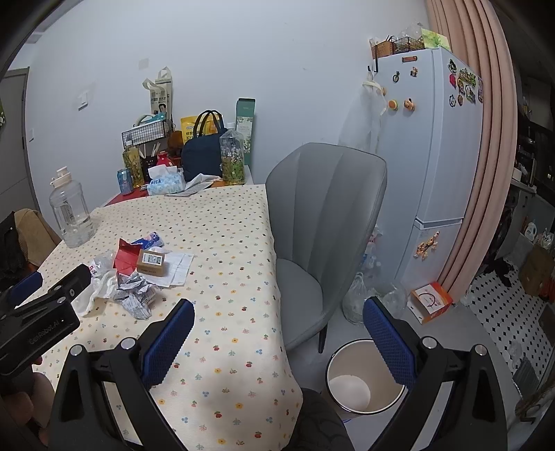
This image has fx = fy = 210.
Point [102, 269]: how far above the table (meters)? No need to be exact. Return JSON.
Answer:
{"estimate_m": 0.04}
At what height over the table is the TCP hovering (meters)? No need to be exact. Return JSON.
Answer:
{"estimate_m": 0.14}
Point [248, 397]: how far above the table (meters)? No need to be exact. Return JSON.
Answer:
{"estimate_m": 0.00}
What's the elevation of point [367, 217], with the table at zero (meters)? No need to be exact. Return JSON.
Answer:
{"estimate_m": 0.02}
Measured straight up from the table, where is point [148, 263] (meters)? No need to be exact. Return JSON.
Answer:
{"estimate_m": 0.05}
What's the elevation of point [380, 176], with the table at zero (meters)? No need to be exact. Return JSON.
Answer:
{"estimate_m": 0.11}
